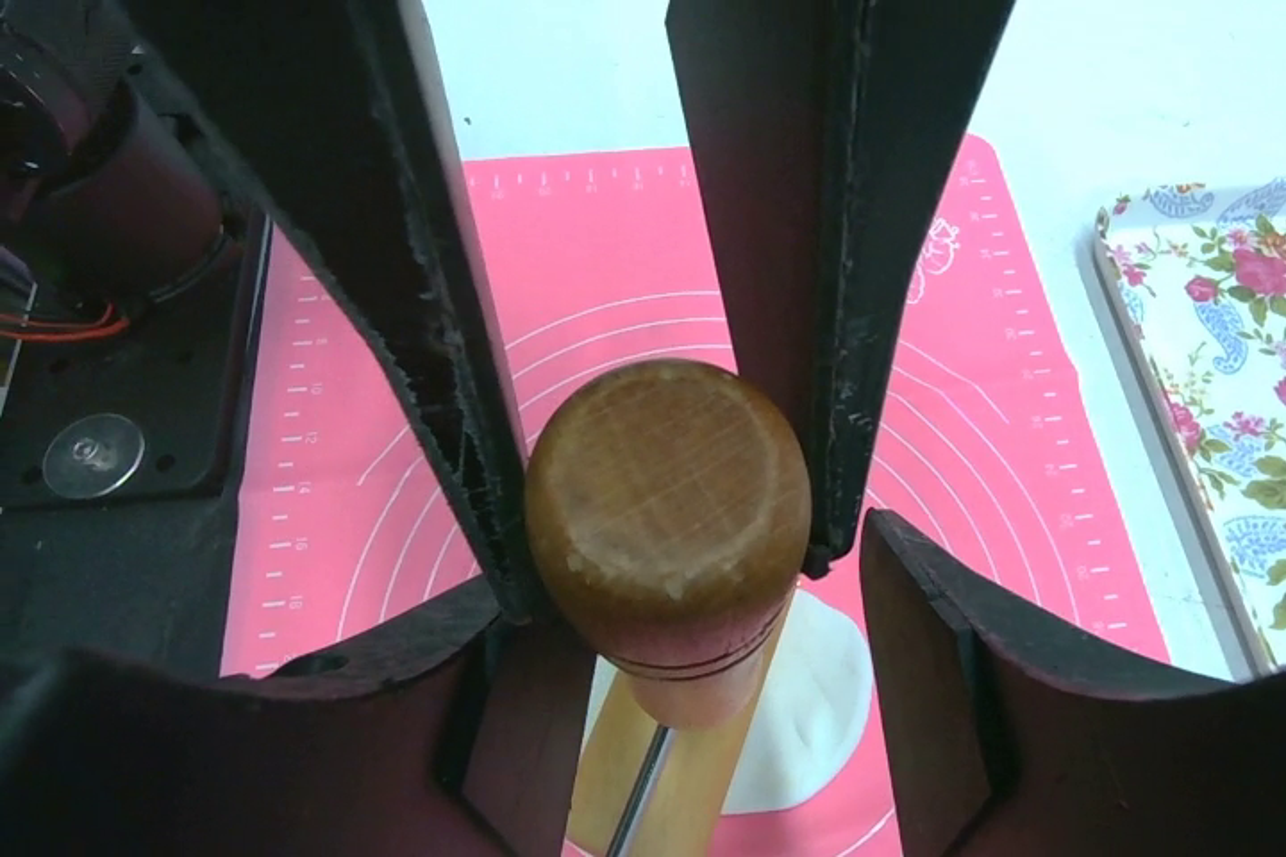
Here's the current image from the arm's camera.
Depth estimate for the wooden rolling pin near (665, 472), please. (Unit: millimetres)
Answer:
68 millimetres.
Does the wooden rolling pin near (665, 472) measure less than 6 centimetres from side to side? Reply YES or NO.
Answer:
YES.
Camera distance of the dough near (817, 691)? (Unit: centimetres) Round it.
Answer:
24 centimetres.
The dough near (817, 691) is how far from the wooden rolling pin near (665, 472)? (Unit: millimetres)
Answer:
195 millimetres.
